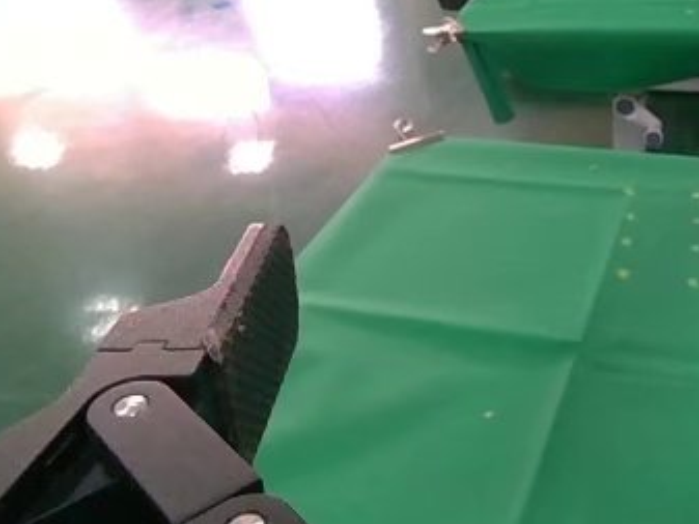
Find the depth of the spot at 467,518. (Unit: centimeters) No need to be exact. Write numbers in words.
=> Sixty-eight centimetres
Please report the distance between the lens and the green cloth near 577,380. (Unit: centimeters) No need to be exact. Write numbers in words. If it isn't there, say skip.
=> Seventy-eight centimetres
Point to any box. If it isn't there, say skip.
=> skip
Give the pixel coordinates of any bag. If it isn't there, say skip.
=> skip
